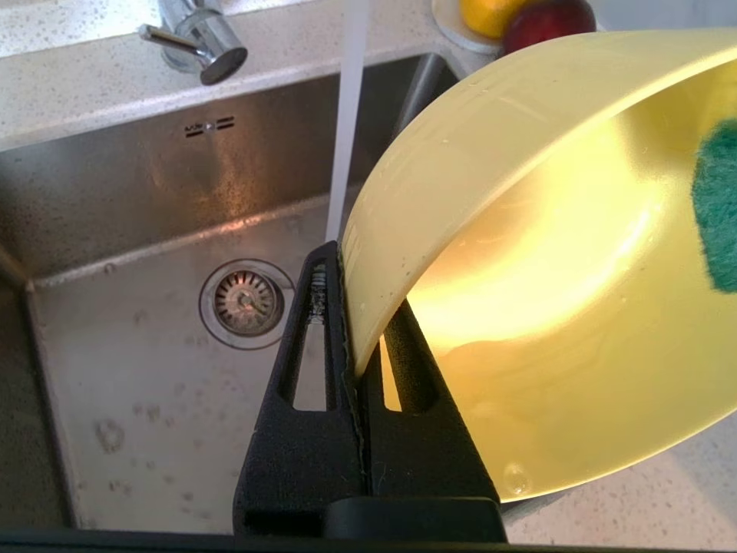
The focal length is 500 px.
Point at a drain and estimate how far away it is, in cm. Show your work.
Location: (246, 294)
Endpoints: (231, 345), (256, 259)
Apparent span = sqrt((256 - 231)^2 + (345 - 259)^2) = 90 px
Real span: about 10.9 cm
Depth = focal length * real span / apparent span = 500 * 10.9 / 90 = 60.6 cm
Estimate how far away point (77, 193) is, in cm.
46.7
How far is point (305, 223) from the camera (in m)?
0.64
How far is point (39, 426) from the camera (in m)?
0.46
